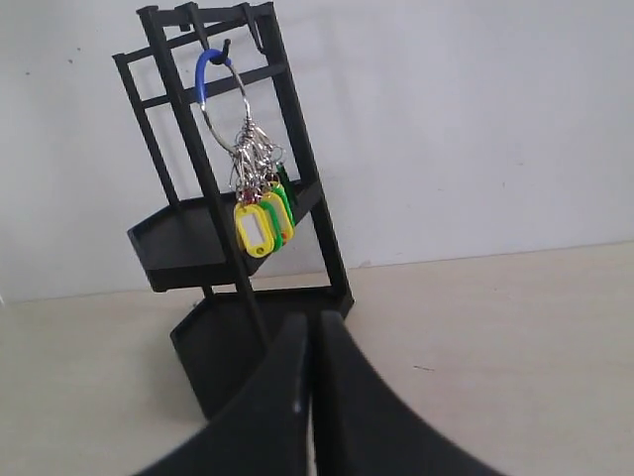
From where the picture was taken, the point at <543, 439> is about 38.5 cm away.
From the point at <543, 439> to the point at <94, 167> it is 77.2 cm.
The camera sees the point at <348, 254> at a depth of 75.5 cm.
Measured from the camera, the point at <73, 16> is 75.0 cm away.
Between the point at <94, 167> and the point at <210, 363>, the lens is nearest to the point at <210, 363>.
The distance from the camera to the point at <134, 420> comes out to 55.3 cm.
The 3D distance between the point at <273, 175> and the point at <134, 420> comes to 32.7 cm.
